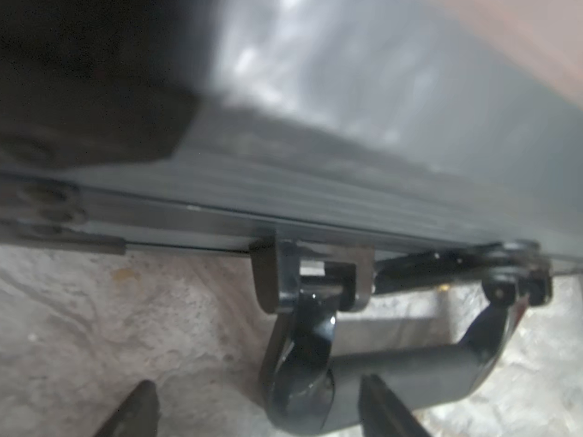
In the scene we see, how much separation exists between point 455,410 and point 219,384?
0.13m

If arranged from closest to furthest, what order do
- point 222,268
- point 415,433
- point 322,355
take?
point 415,433, point 322,355, point 222,268

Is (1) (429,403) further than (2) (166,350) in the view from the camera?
Yes

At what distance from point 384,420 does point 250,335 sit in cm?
5.4

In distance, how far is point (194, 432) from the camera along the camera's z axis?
0.10 meters

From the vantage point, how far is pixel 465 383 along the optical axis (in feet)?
0.47

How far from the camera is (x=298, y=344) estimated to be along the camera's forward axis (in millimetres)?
91

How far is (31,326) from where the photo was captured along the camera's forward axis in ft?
0.27

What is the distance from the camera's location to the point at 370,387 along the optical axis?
0.09 metres

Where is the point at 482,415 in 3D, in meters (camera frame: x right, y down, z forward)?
(0.104, 0.101, 0.184)

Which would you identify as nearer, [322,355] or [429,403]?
[322,355]

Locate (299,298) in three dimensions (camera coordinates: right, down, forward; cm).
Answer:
(0.2, 2.1, 8.7)

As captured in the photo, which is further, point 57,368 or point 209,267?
point 209,267

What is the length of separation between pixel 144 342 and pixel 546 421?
256 mm

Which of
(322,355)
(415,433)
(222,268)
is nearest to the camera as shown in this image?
(415,433)

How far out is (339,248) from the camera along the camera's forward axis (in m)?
0.09

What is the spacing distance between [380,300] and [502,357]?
0.11m

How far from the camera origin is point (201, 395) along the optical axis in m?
0.10

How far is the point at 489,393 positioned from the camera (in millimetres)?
192

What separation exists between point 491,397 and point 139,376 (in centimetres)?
19.5

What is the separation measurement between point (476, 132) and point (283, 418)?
90 millimetres

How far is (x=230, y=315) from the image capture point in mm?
115

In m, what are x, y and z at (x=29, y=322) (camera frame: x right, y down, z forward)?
(-0.075, 0.028, 0.082)
